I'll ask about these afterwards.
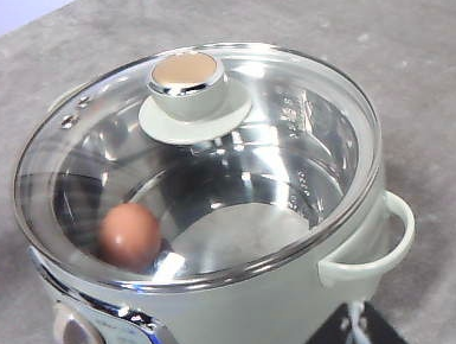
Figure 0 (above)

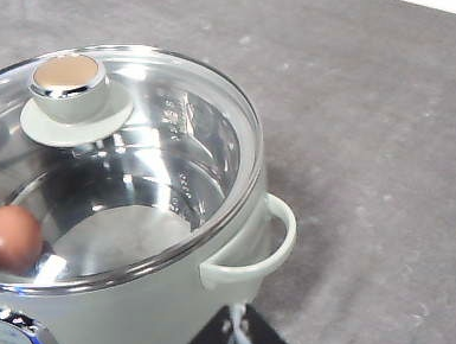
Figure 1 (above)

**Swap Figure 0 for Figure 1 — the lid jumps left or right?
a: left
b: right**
a

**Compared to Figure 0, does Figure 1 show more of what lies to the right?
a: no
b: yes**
b

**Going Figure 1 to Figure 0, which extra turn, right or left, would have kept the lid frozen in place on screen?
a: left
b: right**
b

